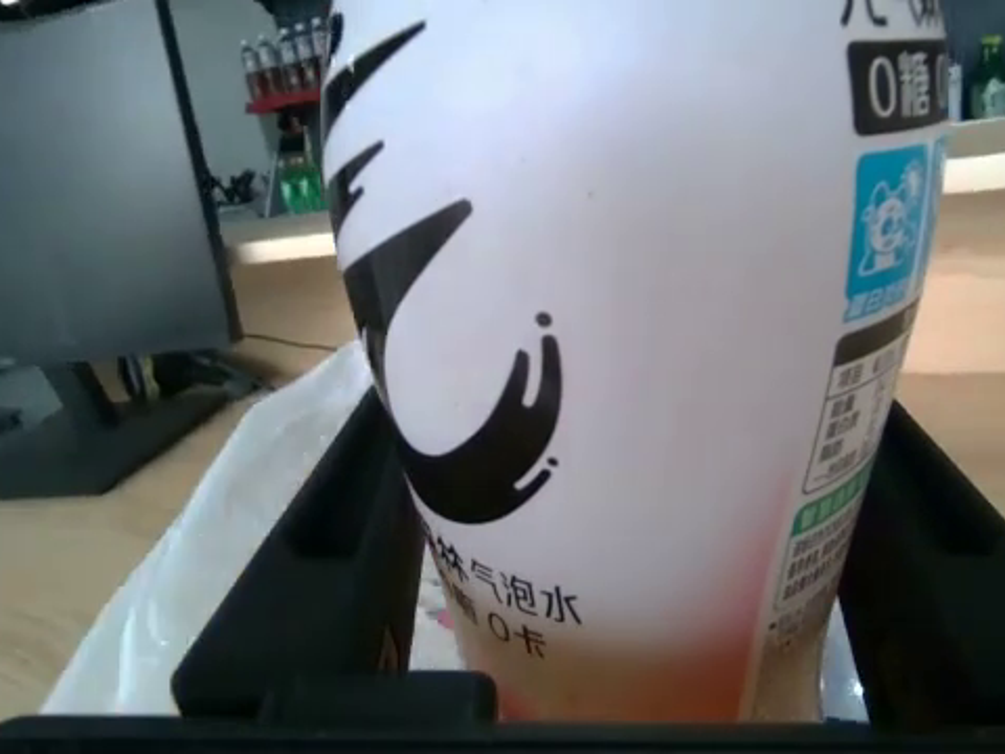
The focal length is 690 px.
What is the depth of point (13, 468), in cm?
68.9
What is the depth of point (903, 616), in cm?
8.1
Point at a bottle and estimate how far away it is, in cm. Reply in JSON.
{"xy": [633, 334], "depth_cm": 6.2}
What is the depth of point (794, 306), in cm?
6.2
